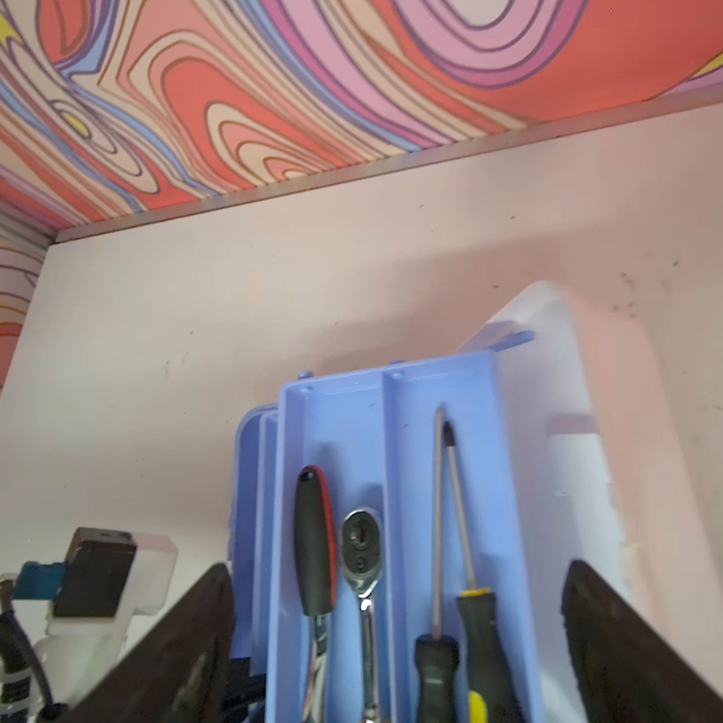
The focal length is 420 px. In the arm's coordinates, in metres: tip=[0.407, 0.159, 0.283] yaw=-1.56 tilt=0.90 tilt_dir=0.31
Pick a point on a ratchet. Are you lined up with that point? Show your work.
Ratchet: at (360, 550)
Spot straight below the gripper: (482, 550)
Offset right in the picture ~ -0.068 m
Offset up in the picture ~ 0.000 m
Picture right, in the arm's axes = (cos(yaw), sin(yaw)) = (cos(-1.56), sin(-1.56)) = (0.011, -1.000)
Picture up, in the arm's axes = (-sin(yaw), cos(yaw)) = (1.000, 0.011)
Move = offset right * picture right + offset up * picture up = -0.068 * (0.011, -1.000) + 0.000 * (1.000, 0.011) = (-0.001, 0.068) m
New position = tip + move = (0.407, 0.159) + (-0.001, 0.068) = (0.406, 0.227) m
Length of the move = sqrt((-0.001)**2 + 0.068**2) = 0.068 m
Lined up (within 0.02 m)? 0.068 >= 0.02, so no
